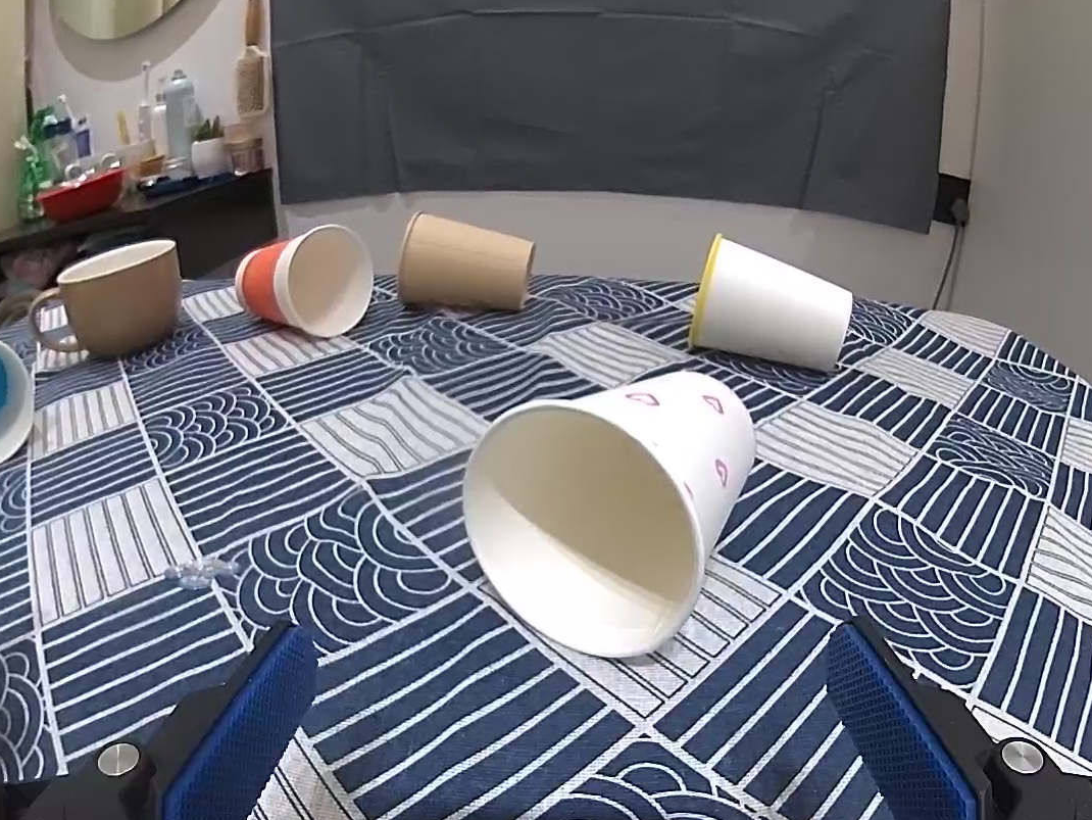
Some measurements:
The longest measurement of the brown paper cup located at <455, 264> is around 9 cm.
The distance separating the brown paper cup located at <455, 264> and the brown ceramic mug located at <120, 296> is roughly 24 cm.
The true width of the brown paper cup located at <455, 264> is 6 cm.
